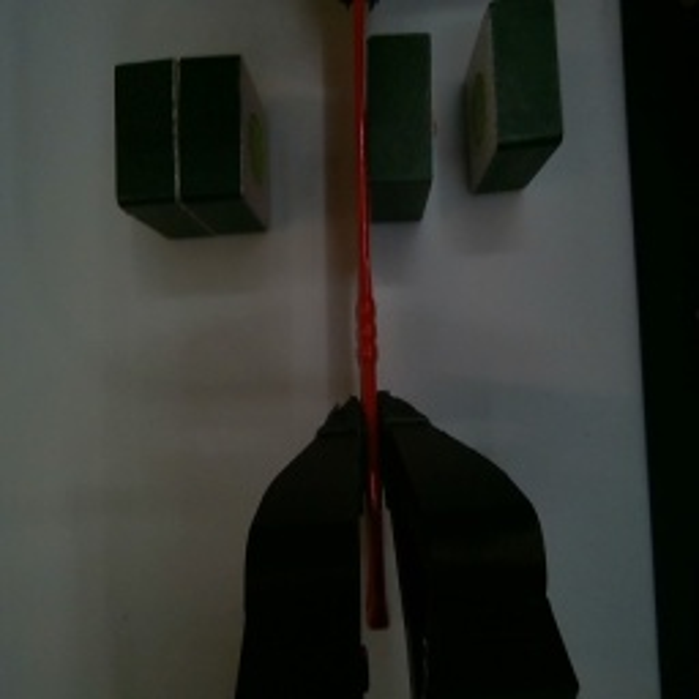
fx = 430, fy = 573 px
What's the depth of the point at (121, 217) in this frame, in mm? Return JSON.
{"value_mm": 149}

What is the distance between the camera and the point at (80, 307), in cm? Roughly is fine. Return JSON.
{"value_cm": 15}

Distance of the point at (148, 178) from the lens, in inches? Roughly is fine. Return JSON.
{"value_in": 5}

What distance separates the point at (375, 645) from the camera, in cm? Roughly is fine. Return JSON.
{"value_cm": 14}

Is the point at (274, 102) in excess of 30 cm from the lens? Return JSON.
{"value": false}

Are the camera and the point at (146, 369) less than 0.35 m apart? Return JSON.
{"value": true}

